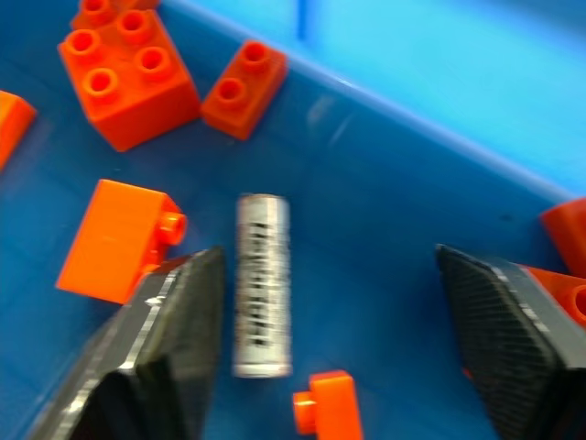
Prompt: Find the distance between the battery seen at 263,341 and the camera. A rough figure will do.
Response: 9 cm

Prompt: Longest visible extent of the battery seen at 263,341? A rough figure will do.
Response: 5 cm

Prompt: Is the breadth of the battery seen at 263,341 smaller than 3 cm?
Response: yes

